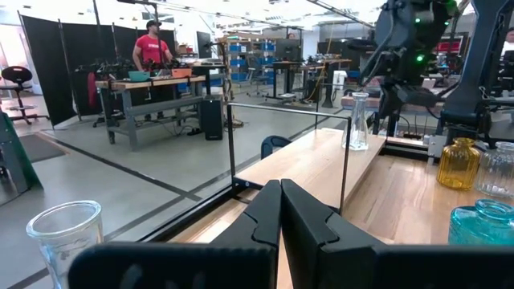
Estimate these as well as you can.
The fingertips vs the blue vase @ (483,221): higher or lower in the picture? Higher
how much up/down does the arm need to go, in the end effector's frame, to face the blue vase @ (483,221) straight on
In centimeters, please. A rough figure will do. Down 12 cm
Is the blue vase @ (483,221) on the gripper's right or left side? Right
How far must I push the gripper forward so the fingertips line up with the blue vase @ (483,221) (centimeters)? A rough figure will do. About 14 cm
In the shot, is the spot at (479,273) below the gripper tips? Yes
